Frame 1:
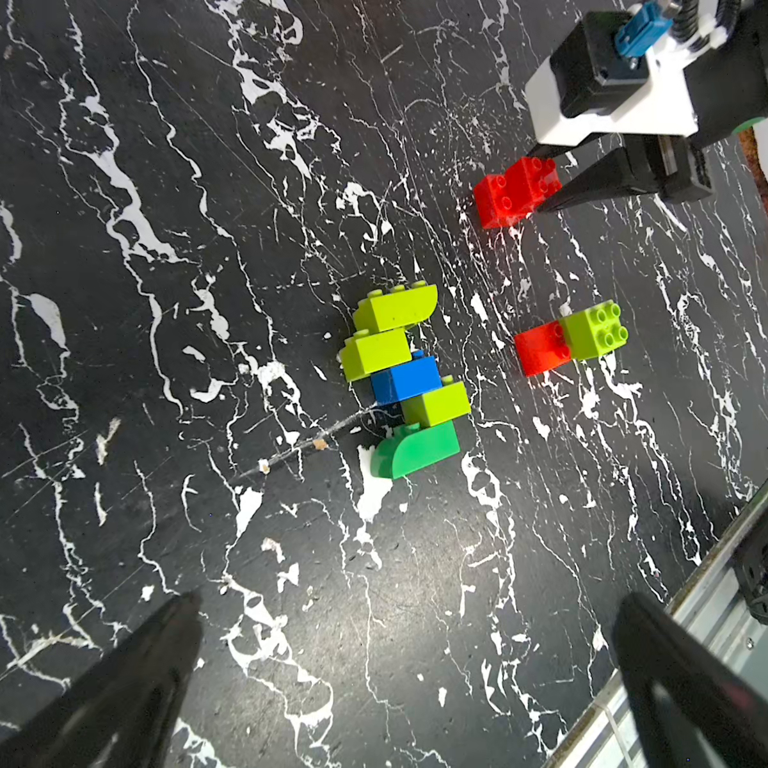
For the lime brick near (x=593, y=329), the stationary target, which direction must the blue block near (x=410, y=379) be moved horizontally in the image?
Right.
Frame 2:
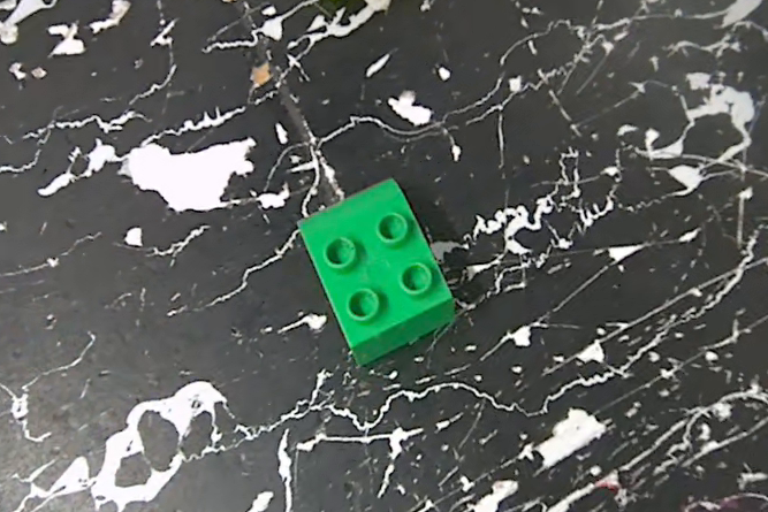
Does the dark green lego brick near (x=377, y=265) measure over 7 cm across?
No.
